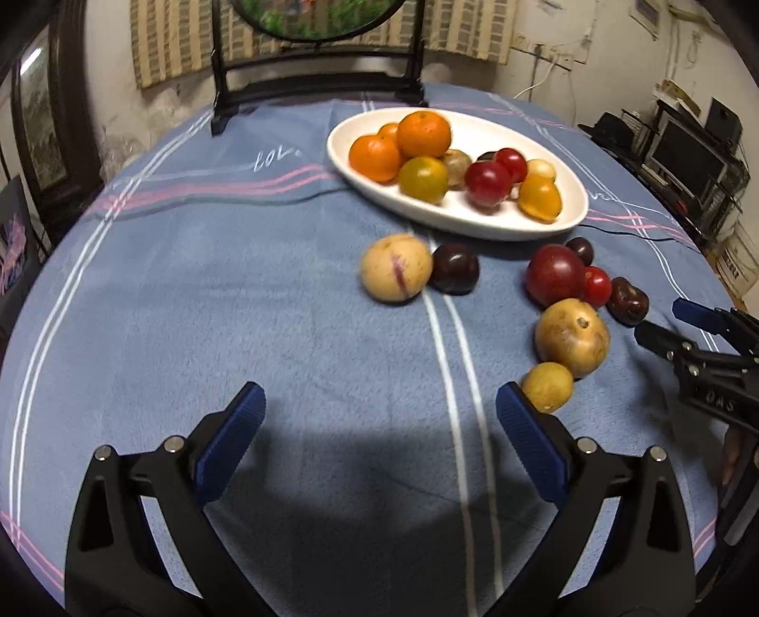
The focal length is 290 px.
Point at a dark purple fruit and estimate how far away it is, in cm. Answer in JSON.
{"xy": [454, 264], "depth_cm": 16.3}
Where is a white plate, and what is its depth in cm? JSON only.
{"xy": [475, 135], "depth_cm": 31.1}
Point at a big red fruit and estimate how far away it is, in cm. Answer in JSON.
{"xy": [554, 277], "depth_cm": 15.0}
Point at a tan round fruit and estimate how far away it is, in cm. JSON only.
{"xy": [570, 332], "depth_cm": 12.5}
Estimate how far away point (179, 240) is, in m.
0.186
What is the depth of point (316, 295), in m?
0.165
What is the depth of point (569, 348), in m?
0.123
